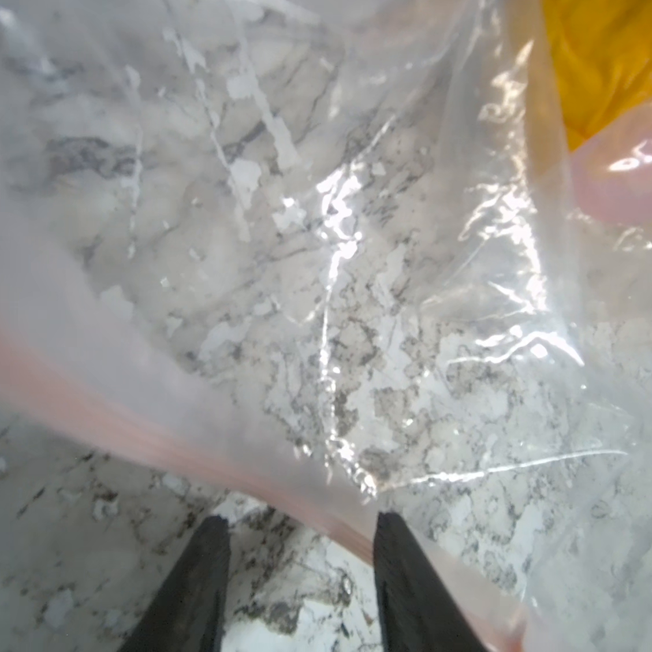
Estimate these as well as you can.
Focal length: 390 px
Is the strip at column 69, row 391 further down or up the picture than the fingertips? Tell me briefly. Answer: In the picture, the strip at column 69, row 391 appears further up.
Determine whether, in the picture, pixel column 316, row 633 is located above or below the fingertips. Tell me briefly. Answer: Pixel column 316, row 633 appears below the fingertips in the picture.
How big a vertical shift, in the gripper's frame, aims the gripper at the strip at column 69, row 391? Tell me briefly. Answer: 3.6 centimeters up in the wrist view.
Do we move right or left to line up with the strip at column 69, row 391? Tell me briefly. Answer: The strip at column 69, row 391? left.
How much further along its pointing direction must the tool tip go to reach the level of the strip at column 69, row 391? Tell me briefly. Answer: 0.5 centimeters in the pointing direction.
